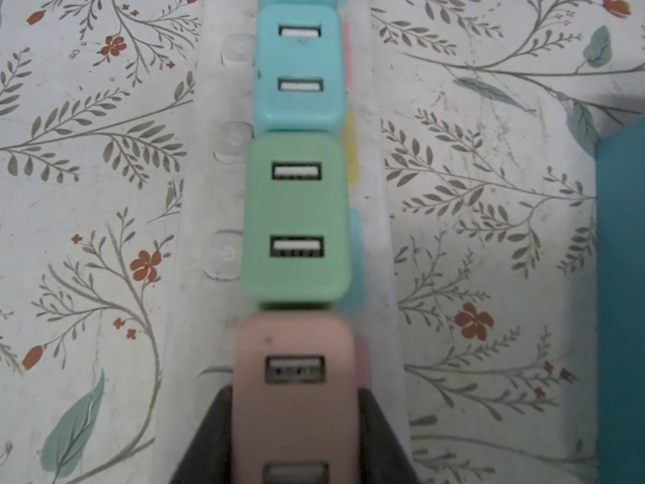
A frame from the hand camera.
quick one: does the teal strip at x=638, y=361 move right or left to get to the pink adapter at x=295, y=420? left
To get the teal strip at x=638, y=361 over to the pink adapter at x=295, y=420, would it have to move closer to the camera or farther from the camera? closer
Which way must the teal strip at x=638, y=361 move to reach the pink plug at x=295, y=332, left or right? left
